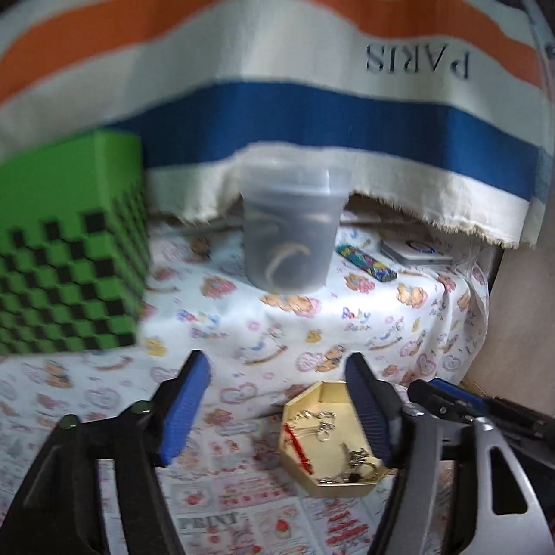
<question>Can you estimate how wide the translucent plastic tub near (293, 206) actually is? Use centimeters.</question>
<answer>7.5</answer>
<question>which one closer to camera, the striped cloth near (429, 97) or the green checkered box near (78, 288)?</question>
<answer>green checkered box</answer>
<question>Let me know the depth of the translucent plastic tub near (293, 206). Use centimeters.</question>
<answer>18.3</answer>
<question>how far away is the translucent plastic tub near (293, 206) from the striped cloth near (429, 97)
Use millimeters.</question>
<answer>177</answer>
